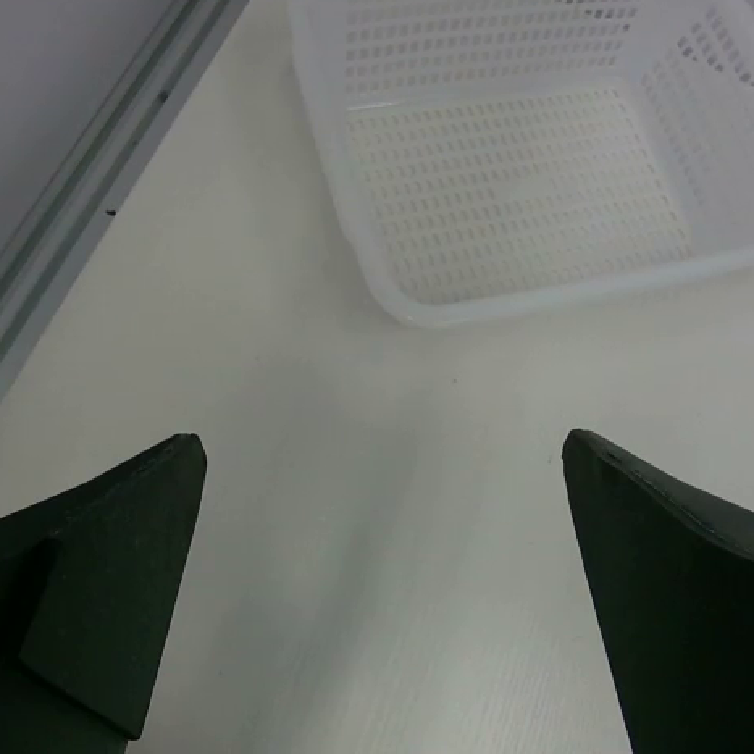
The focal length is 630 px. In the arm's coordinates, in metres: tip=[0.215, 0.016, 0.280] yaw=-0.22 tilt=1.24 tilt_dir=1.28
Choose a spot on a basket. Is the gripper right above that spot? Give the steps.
Basket: pixel (536, 144)
Where the gripper would land: (309, 546)
Error right in the image ≈ 0.176 m
Error up in the image ≈ 0.323 m
Image right, in the arm's axes = (cos(yaw), sin(yaw)) = (cos(-0.22), sin(-0.22)) = (0.976, -0.218)
Image up, in the arm's axes = (-sin(yaw), cos(yaw)) = (0.218, 0.976)
Move = error right × image right + error up × image up = 0.176 × (0.976, -0.218) + 0.323 × (0.218, 0.976) = (0.242, 0.277) m
Target = tip + move = (0.215, 0.016) + (0.242, 0.277) = (0.457, 0.293) m
Distance to move = √(0.242² + 0.277²) = 0.368 m
Lined up (within 0.02 m)? 0.368 ≥ 0.02, so no
